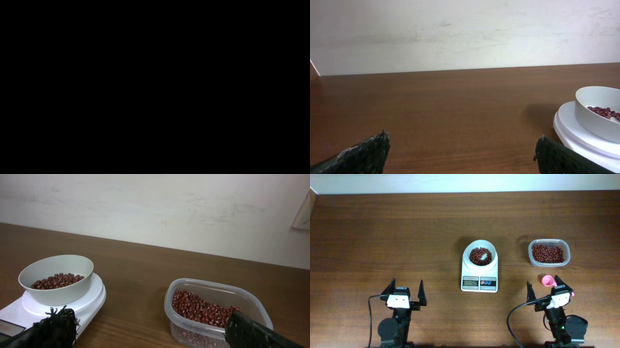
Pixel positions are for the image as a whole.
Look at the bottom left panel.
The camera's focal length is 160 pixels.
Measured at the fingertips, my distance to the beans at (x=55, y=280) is 0.293 m.
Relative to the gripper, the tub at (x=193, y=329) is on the right.
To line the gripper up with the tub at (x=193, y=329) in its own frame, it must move 0.107 m down.
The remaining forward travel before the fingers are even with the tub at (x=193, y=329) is 0.089 m.
